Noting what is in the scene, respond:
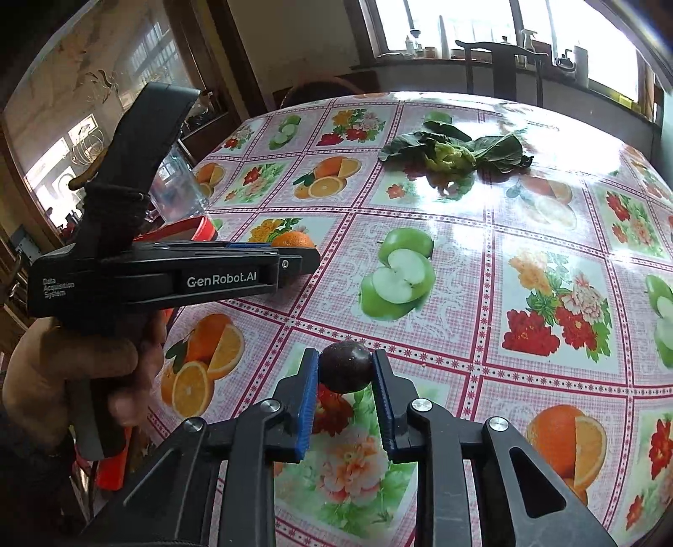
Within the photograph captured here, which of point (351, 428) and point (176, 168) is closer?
point (351, 428)

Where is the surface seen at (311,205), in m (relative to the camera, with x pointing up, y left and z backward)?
(0.089, 0.033, -0.262)

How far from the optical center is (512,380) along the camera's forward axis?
115mm

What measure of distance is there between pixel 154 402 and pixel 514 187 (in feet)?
1.260

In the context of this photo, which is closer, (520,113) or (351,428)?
(351,428)

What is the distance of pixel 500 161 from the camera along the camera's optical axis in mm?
217

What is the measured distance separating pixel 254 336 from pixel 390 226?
0.459ft

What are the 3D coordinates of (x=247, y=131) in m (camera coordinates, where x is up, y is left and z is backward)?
(0.301, 0.181, -0.403)

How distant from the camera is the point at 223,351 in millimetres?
173

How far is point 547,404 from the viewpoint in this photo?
0.325 feet

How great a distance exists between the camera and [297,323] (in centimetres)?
17.4

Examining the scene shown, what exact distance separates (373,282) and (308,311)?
50mm

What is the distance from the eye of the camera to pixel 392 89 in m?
1.155

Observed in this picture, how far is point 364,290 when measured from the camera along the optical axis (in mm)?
179

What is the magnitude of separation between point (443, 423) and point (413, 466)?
6.0 cm

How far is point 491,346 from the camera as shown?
0.132 meters

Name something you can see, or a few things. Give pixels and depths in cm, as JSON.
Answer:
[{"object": "dark plum", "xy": [346, 371], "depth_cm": 11.2}]
